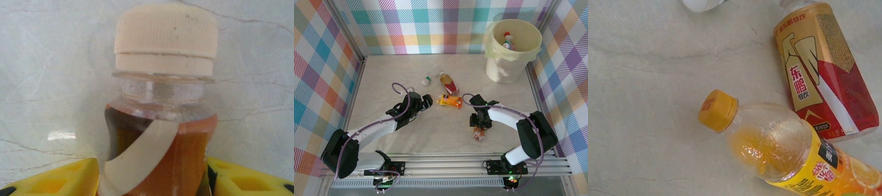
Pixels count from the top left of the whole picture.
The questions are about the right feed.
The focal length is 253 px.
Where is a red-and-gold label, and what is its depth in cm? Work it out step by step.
Location: (824, 73)
Edge pixels: (792, 13), (847, 134)
Span in pixels = √((847 − 792)² + (134 − 13)²) = 133 px
True span ≈ 13.3 cm
Distance from the camera = focal length × true span ÷ span in pixels = 253 × 13.3 ÷ 133 = 25.3 cm
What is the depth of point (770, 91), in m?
0.277
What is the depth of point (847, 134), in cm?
22.9
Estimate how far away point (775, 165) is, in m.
0.189
